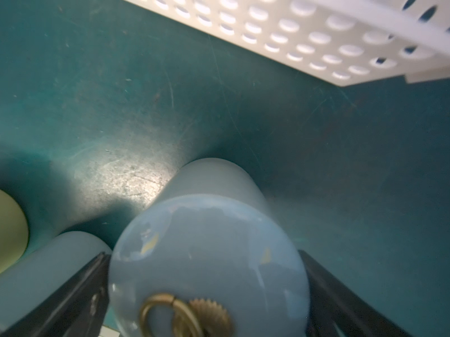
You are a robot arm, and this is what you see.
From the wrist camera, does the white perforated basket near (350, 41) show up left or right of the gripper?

Right.

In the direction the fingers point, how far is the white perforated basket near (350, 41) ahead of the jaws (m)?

Approximately 0.043 metres.

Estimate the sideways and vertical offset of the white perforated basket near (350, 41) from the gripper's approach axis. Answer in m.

0.072 metres to the right, then 0.095 metres up.

